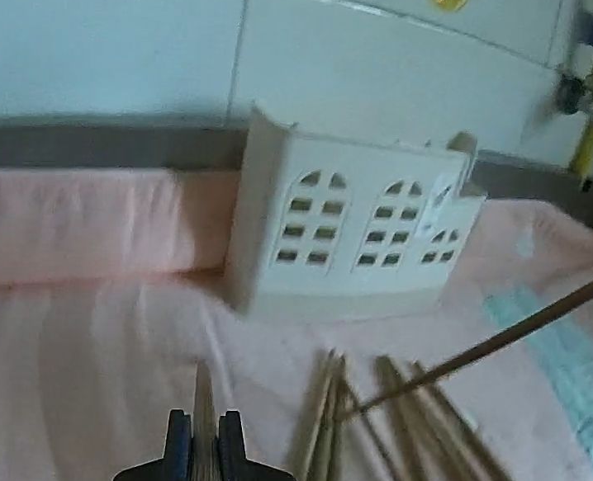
Along the camera's viewing axis, the pink towel near (3, 360) is 262 millimetres out.
The camera is separated from the wooden chopstick near (203, 475) by 97 millimetres.
The vector from the white utensil holder near (354, 228) to point (542, 182) has a length of 307 millimetres.
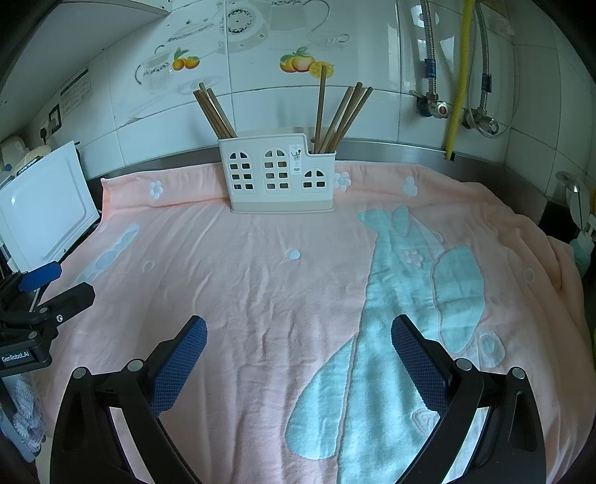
Along the camera's viewing axis, the white utensil holder near (278, 175) is 361 millimetres out.
The camera is separated from the tiled wall near (373, 75) by 316 millimetres.
The vector from the tiled wall near (373, 75) to the pink towel near (261, 298) has a length of 432 millimetres.
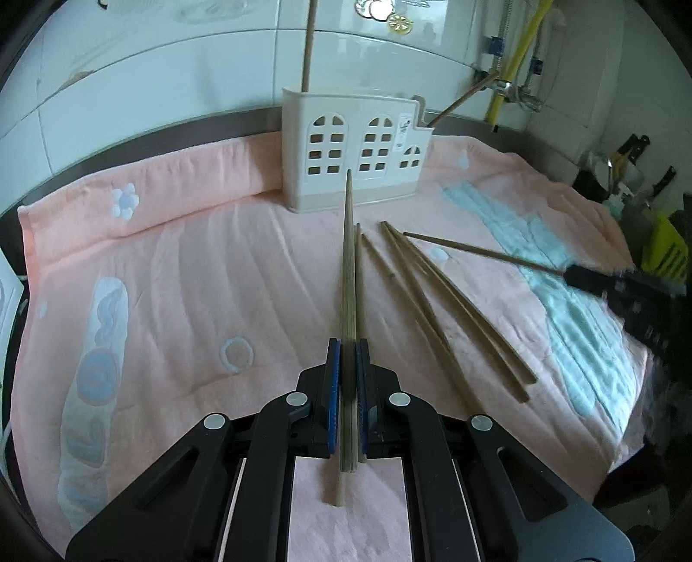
Along the camera's viewing axis, the pink towel near (181, 276) is 218 millimetres out.
The camera is separated from the cream utensil holder near (352, 150) by 271 millimetres.
The vector from the cream utensil holder near (352, 150) to the pink towel near (181, 276) has a length of 222 millimetres.
